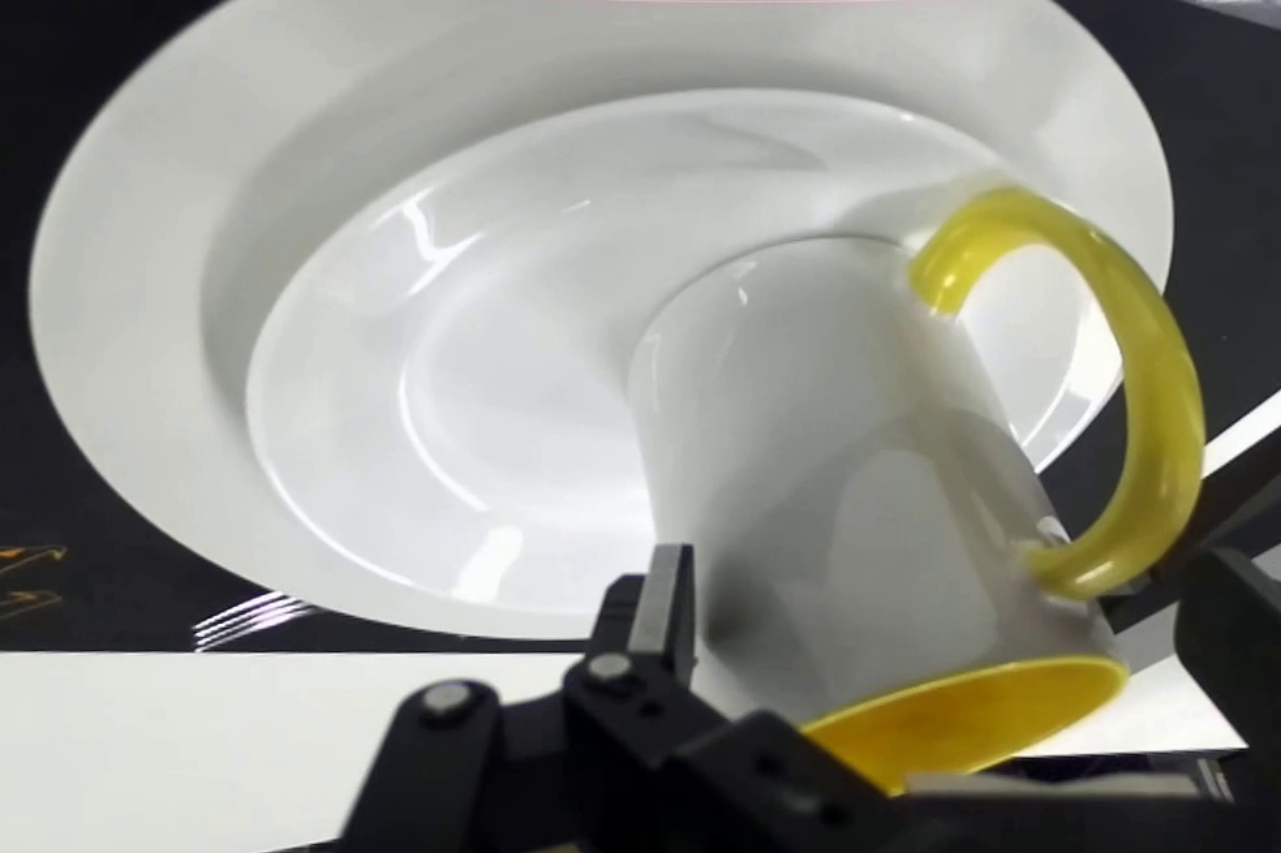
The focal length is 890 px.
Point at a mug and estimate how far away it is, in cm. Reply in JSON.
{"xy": [902, 623], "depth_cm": 14.4}
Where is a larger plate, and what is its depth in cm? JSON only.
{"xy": [305, 99], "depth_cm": 13.2}
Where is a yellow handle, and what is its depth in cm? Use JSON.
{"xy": [1011, 219], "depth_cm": 16.3}
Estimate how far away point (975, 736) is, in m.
0.18
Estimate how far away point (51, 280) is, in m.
0.15
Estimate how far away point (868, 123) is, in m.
0.15
